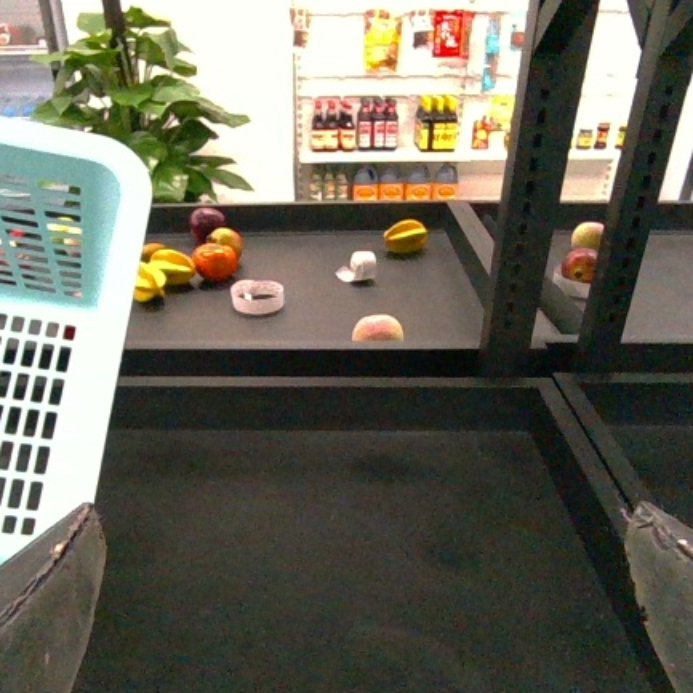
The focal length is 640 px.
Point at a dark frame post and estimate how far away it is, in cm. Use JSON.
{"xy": [564, 8], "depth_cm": 60.4}
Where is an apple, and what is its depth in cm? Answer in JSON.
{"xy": [575, 268], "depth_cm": 133.2}
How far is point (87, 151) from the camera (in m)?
0.355
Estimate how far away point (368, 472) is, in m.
0.813
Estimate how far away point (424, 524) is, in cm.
73.6
